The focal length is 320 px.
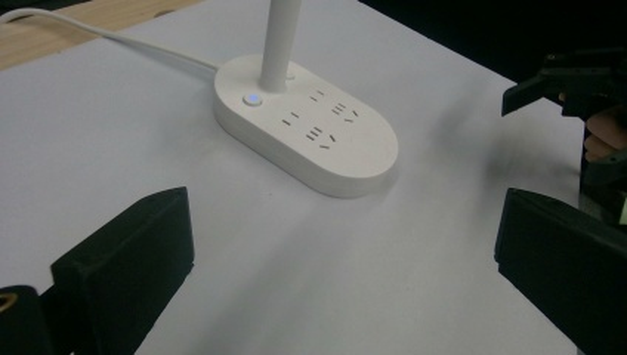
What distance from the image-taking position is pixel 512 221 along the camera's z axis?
3.22 inches

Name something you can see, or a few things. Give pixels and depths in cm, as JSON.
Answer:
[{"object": "small blue-lit button", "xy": [252, 98], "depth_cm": 27.3}]

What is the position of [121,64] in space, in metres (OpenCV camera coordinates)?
(-0.186, -0.110, 0.308)

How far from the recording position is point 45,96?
0.266m

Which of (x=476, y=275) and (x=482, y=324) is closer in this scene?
(x=482, y=324)

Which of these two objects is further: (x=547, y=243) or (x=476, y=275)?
(x=476, y=275)

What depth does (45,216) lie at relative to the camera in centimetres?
21.0

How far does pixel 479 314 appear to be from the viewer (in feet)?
0.789

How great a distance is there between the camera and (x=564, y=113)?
0.300 m

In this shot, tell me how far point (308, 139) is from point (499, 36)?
1.566 feet

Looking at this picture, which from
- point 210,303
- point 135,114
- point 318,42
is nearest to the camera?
point 210,303

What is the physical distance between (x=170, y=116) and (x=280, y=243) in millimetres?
153

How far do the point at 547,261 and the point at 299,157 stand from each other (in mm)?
197

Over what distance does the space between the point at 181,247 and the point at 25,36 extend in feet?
1.311

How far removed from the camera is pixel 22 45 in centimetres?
32.3

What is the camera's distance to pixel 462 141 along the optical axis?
361mm

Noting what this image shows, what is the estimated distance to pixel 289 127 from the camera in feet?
0.874

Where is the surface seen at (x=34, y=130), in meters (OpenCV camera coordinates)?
(-0.215, -0.036, 0.245)
